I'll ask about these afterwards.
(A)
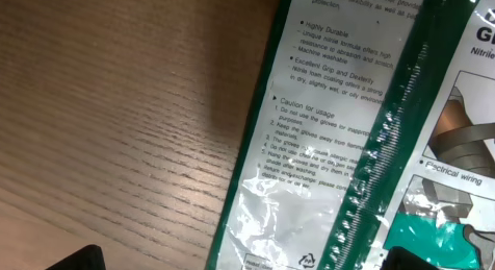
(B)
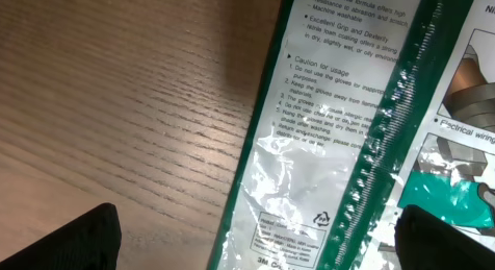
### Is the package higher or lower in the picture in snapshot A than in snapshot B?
lower

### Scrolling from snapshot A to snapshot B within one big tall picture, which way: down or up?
down

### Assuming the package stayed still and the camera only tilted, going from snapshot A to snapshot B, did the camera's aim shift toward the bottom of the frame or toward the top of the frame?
toward the bottom of the frame

